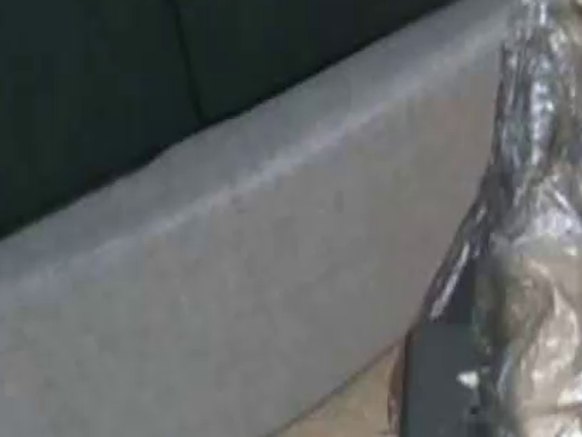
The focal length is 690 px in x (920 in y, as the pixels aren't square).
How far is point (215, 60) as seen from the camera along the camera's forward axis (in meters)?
0.395

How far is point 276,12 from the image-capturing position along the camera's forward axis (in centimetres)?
40.2

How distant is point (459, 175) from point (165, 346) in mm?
221

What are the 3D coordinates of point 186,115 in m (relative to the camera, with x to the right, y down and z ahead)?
(-0.053, -0.040, 0.399)

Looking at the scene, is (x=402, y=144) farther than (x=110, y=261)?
Yes

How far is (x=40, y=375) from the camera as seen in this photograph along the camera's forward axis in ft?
1.333

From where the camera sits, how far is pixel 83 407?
42.8cm

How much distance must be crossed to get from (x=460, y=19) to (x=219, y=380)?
0.767ft

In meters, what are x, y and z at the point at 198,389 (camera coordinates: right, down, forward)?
(-0.056, 0.081, 0.453)

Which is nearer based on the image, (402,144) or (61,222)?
(61,222)

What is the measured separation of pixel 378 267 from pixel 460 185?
0.078 m

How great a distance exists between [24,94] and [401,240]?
244mm

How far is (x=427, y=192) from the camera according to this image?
19.08 inches

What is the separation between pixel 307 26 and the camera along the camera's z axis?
0.416 meters

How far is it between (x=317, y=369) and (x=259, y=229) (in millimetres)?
112

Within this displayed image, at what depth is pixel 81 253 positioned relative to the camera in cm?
38.3

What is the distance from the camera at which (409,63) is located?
44.2 cm

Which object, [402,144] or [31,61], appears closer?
[31,61]

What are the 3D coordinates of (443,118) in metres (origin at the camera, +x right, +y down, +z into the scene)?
(0.102, -0.050, 0.465)

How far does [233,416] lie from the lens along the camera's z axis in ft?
1.565

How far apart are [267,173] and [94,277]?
0.099m
